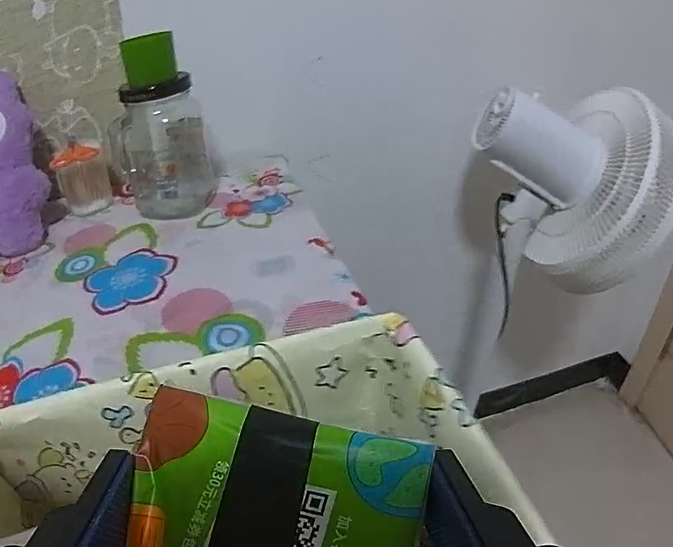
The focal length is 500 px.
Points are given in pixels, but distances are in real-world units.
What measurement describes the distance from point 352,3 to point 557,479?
3.463 ft

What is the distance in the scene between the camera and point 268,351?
18.7cm

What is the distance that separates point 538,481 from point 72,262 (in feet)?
3.47

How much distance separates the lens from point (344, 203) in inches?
28.12

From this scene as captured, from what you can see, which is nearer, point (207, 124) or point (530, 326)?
point (207, 124)

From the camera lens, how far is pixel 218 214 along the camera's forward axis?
496 millimetres

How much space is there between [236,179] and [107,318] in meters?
0.26

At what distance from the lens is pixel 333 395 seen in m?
0.20

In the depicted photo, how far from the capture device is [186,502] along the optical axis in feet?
0.32

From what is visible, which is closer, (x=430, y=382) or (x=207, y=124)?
(x=430, y=382)

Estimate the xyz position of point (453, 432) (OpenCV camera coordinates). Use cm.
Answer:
(4.0, 5.2, 16.0)

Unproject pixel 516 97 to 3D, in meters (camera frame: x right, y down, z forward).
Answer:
(0.213, -0.209, 0.538)

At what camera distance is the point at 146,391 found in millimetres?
173

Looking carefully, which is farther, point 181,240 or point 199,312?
point 181,240

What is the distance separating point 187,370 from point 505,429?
114.2 cm

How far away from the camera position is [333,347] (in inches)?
7.63

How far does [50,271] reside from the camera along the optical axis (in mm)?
425

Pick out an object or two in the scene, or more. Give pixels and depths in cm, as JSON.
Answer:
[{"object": "pale yellow fabric basket", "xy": [285, 368], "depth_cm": 18.9}, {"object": "white floor fan", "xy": [586, 189], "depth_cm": 56.5}, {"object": "green tissue pack", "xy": [285, 531], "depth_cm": 9.4}, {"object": "green lid", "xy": [149, 61], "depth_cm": 41.4}]
